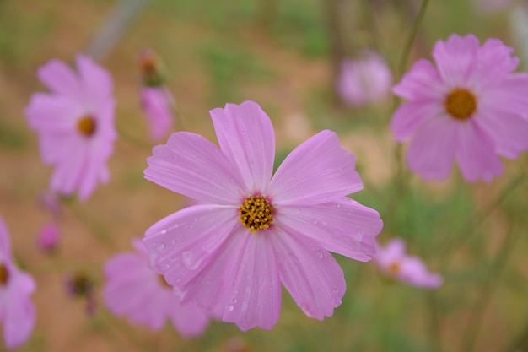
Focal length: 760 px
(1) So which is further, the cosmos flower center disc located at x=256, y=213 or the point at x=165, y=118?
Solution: point at x=165, y=118
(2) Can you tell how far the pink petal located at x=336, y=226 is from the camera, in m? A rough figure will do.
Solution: 0.23
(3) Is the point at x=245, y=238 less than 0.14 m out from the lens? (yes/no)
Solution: no
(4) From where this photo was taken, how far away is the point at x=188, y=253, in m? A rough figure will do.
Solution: 0.23
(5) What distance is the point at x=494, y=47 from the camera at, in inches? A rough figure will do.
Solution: 10
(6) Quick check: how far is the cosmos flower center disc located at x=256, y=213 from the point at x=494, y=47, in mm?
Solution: 99
